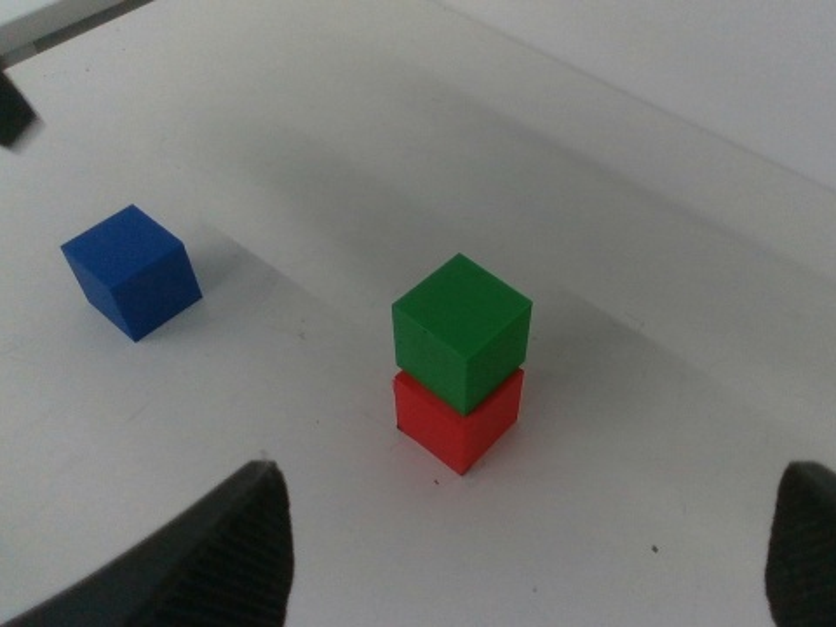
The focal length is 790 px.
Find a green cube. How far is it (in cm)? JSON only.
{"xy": [462, 314], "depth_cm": 37.1}
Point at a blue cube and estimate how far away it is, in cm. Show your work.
Location: (129, 262)
Opposite edges: (104, 221), (165, 321)
Size in pixels = √((165 − 104)² + (321 − 221)²) = 117 px
True size ≈ 6.8 cm
Depth = focal length × true size / size in pixels = 790 × 6.8 / 117 = 45.9 cm
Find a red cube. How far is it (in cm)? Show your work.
Location: (458, 436)
Opposite edges: (398, 423), (515, 421)
Size in pixels = √((515 − 398)² + (423 − 421)²) = 117 px
True size ≈ 6.6 cm
Depth = focal length × true size / size in pixels = 790 × 6.6 / 117 = 44.6 cm
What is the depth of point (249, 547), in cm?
10.0
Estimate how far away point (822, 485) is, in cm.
10.6
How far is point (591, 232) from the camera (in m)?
0.564
